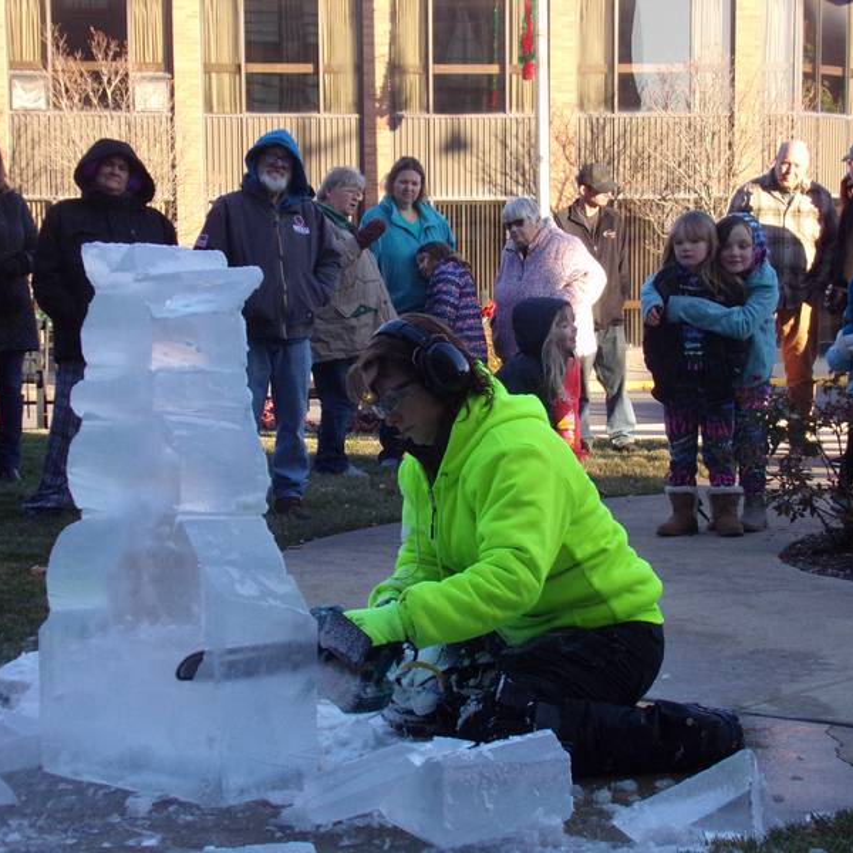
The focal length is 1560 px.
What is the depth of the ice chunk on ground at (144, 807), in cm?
358.2
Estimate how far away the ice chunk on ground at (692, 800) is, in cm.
338.5
